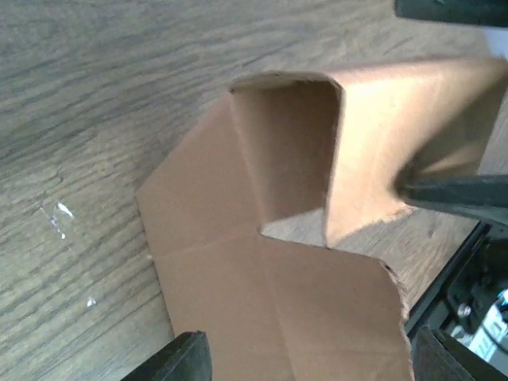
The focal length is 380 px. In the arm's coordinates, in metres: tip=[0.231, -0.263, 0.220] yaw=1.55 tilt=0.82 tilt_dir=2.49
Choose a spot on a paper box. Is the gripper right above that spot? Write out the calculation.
Paper box: at (301, 321)
Spot straight below the gripper: (154, 312)
Gap right in the picture ≈ 0.016 m
Gap up in the picture ≈ 0.004 m
Picture right, in the arm's axes = (cos(yaw), sin(yaw)) = (cos(1.55), sin(1.55)) = (0.021, 1.000)
Picture up, in the arm's axes = (-sin(yaw), cos(yaw)) = (-1.000, 0.021)
Move = gap right · picture right + gap up · picture up = 0.016 · (0.021, 1.000) + 0.004 · (-1.000, 0.021) = (-0.004, 0.016) m
Goal = tip + move = (0.231, -0.263) + (-0.004, 0.016) = (0.227, -0.247) m
Distance to move = √((-0.004)² + 0.016²) = 0.016 m
Lined up (within 0.02 m)? 0.016 < 0.02, so yes
